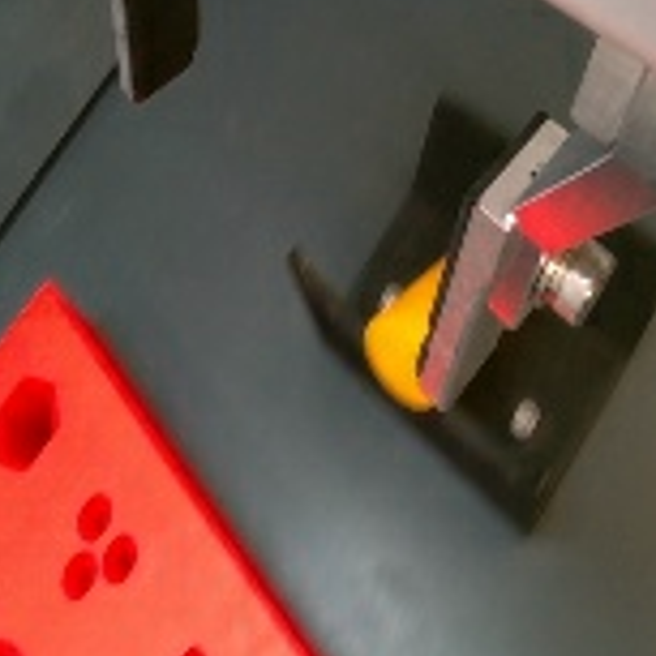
[request] More than 10 cm between the camera and the peg seen at (x=396, y=345)? Answer yes or no.
[reply] Yes
[request] What distance separates the red board seen at (x=27, y=636) from the camera? Answer in centimetres.
[reply] 28.5
[request] Depth estimate for point (x=370, y=538), please. Answer in centimetres.
[reply] 31.9
[request] Can you tell me whether point (x=478, y=272) or point (x=285, y=62) is closer to the camera?
[reply] point (x=478, y=272)
[request] camera to point (x=246, y=156) distance pls
Answer in centimetres.
[reply] 39.5
